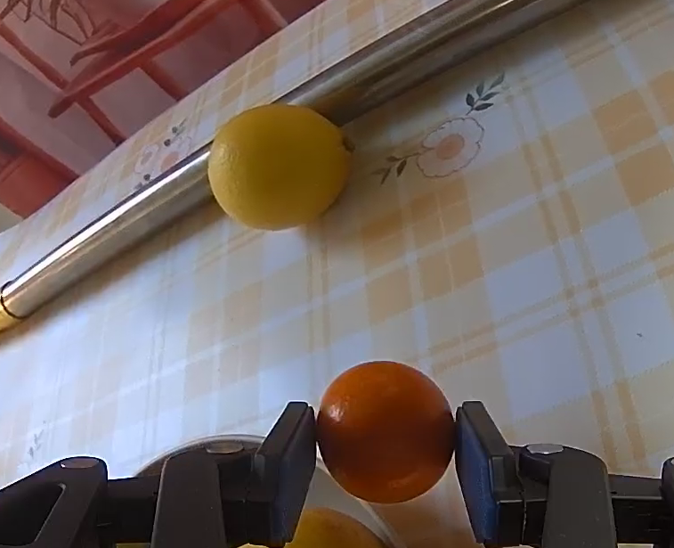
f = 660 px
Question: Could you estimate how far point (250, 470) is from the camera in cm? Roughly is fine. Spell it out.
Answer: ten centimetres

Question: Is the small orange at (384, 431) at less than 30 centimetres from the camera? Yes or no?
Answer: yes

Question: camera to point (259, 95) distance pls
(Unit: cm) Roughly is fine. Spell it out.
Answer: forty centimetres

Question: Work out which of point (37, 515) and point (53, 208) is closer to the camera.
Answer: point (37, 515)

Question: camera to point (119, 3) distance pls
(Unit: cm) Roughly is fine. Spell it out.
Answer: seventy-two centimetres

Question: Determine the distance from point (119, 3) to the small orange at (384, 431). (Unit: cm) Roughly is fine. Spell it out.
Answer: seventy-three centimetres

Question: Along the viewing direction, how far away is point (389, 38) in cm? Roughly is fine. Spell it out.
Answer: twenty-eight centimetres

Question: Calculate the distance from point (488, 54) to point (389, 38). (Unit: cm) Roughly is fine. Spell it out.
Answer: four centimetres

